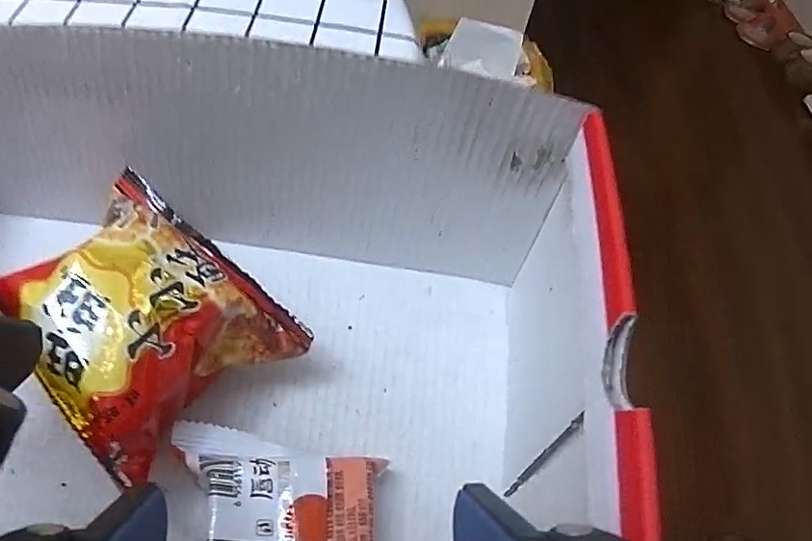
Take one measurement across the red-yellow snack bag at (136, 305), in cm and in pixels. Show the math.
True span ≈ 7.6 cm
Edges: (41, 382), (213, 245)
Span in the image = √((213 − 41)² + (382 − 245)²) = 220 px
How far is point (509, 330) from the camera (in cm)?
29.9
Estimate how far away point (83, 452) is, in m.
0.255
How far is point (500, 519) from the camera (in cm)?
11.2
